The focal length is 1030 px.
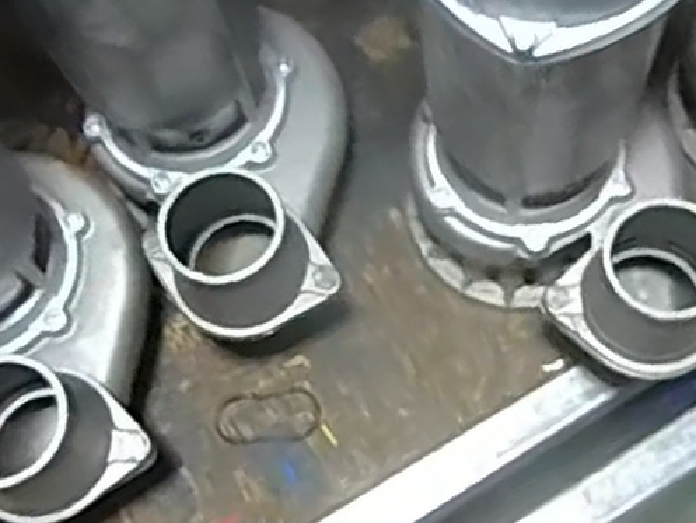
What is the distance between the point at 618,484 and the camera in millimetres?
687

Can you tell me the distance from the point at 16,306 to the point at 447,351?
285 millimetres

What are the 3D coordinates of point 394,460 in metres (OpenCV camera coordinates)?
(0.032, 0.133, 0.695)

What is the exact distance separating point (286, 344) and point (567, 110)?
0.308 m

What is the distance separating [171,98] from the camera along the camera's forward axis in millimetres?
581

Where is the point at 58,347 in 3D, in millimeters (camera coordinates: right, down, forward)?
(-177, 52, 650)

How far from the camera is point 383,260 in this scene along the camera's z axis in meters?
0.749

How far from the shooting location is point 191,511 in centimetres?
70.0

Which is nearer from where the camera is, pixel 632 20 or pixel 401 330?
pixel 632 20

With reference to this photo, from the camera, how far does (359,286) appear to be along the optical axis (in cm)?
74.2

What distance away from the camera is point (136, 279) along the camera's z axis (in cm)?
68.8

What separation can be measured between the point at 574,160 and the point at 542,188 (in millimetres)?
37

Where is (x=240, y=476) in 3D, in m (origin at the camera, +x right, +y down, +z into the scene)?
(-0.072, 0.144, 0.706)

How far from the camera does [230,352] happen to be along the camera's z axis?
0.735 m

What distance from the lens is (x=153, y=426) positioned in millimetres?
719

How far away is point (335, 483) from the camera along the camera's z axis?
69.5 centimetres

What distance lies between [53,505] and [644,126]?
1.406 feet

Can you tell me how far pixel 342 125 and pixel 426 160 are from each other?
8.1 cm

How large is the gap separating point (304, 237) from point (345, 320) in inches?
4.08
